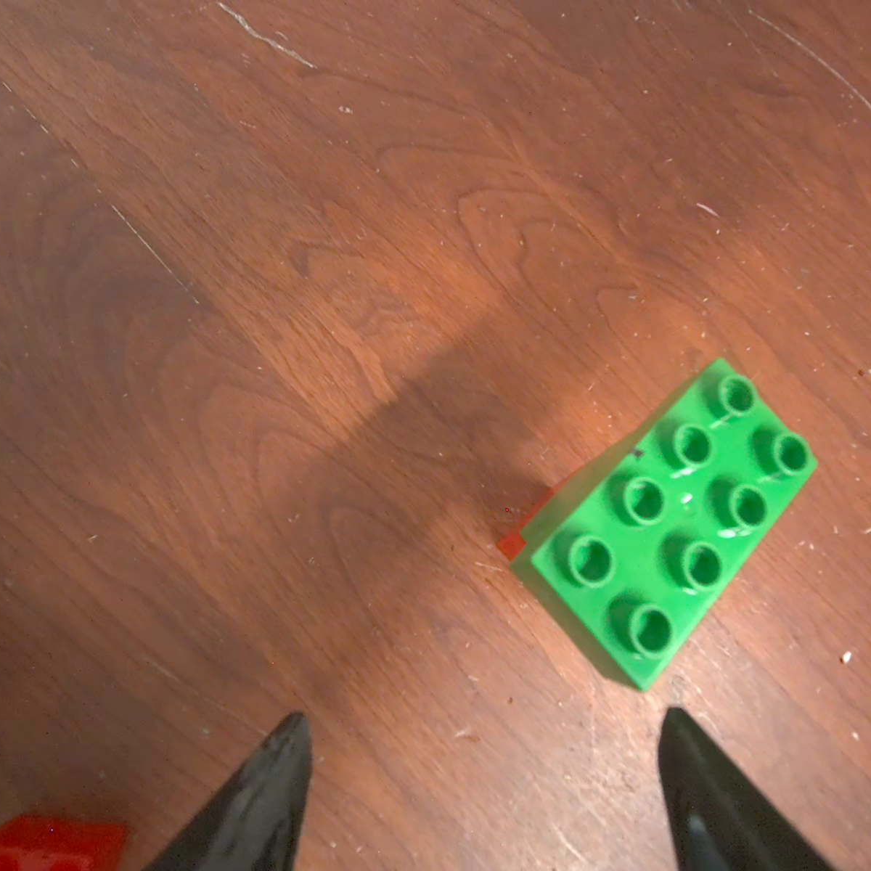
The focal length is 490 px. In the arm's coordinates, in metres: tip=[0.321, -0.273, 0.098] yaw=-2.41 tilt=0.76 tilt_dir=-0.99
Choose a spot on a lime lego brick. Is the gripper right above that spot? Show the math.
Lime lego brick: at (642, 536)
Spot straight below the gripper: (456, 668)
Error right in the picture ≈ 0.029 m
Error up in the picture ≈ 0.033 m
Picture right, in the arm's axes = (cos(yaw), sin(yaw)) = (cos(-2.41), sin(-2.41)) = (-0.744, -0.668)
Picture up, in the arm's axes = (-sin(yaw), cos(yaw)) = (0.668, -0.744)
Move = error right * picture right + error up * picture up = 0.029 * (-0.744, -0.668) + 0.033 * (0.668, -0.744) = (0.000, -0.044) m
New position = tip + move = (0.321, -0.273) + (0.000, -0.044) = (0.321, -0.317) m
Length of the move = sqrt(0.000^2 + (-0.044)^2) = 0.044 m
Lined up (within 0.02 m)? 0.044 >= 0.02, so no
